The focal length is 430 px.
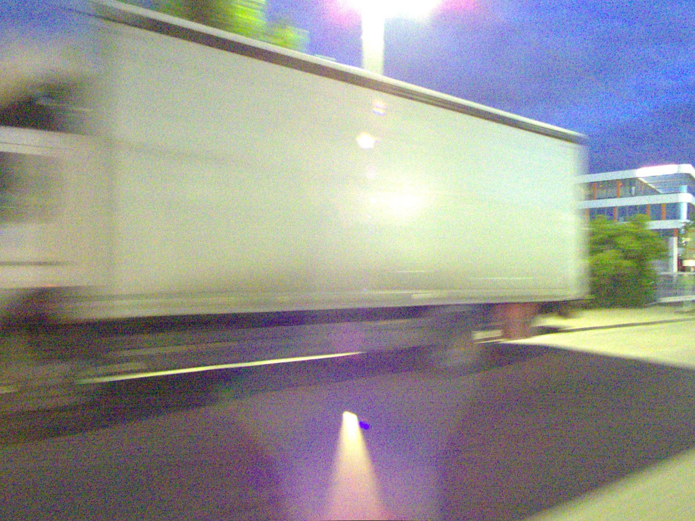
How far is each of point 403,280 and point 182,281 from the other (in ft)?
8.76

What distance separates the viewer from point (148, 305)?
416cm

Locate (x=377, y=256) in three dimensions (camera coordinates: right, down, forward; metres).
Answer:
(0.38, -0.04, 5.38)

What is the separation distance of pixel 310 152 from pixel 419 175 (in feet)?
5.10

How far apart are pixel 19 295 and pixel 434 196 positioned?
463 cm

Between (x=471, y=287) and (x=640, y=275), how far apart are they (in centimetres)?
1521

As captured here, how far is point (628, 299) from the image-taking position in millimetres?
16709

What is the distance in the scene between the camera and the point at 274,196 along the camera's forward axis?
15.7ft

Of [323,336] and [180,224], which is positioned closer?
[180,224]

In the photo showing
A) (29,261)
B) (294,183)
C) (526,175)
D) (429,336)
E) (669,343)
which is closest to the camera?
(29,261)

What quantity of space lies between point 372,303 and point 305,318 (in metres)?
0.89

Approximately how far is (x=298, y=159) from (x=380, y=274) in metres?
1.68

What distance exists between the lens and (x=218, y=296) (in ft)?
14.7

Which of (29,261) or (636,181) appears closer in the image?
(29,261)

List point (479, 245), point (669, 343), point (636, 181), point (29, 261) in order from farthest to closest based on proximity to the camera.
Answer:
point (636, 181) → point (669, 343) → point (479, 245) → point (29, 261)

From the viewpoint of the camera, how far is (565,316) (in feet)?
24.3

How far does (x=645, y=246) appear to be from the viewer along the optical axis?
1729 centimetres

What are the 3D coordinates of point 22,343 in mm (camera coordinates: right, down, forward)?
(-3129, 769, 4299)

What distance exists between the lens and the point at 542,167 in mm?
6943

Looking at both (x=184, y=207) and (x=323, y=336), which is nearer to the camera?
(x=184, y=207)

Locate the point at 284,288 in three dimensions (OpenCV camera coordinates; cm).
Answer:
(-70, 30, 482)

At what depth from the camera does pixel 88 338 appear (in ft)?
13.6

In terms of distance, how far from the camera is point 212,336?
14.8 ft
